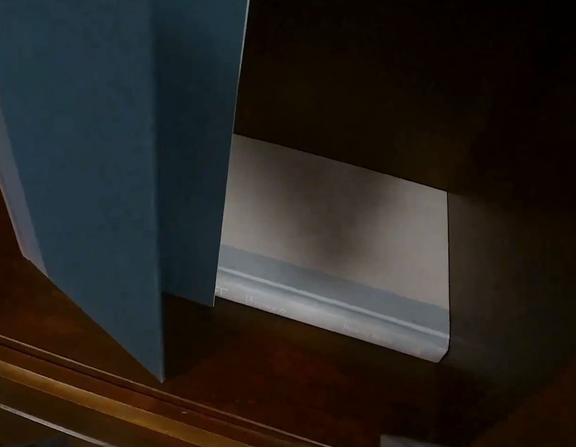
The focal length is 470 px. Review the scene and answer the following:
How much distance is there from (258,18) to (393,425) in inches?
13.40

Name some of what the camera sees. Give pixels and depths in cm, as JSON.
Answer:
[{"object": "pale blue strip", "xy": [338, 291], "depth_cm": 34.2}]

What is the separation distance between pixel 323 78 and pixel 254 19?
0.077m

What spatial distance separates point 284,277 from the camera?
34.3 cm

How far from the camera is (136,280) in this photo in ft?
0.759

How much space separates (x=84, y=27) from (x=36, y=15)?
0.034m

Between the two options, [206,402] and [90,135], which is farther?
[206,402]

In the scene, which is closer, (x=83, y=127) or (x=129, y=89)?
(x=129, y=89)

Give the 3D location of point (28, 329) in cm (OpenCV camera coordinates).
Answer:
(-17.9, 6.9, 29.2)

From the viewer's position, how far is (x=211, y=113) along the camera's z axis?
23.9 centimetres

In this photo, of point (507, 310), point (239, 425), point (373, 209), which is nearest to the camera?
point (507, 310)

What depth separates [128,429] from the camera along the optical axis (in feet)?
0.929

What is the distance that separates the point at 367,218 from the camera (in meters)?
0.415

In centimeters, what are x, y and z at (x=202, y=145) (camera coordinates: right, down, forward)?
(-4.5, -4.3, 25.2)

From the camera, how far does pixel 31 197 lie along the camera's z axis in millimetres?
270

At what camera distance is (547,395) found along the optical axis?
16.9cm

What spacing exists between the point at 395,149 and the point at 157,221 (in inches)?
12.30

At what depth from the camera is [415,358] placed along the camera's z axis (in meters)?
0.331
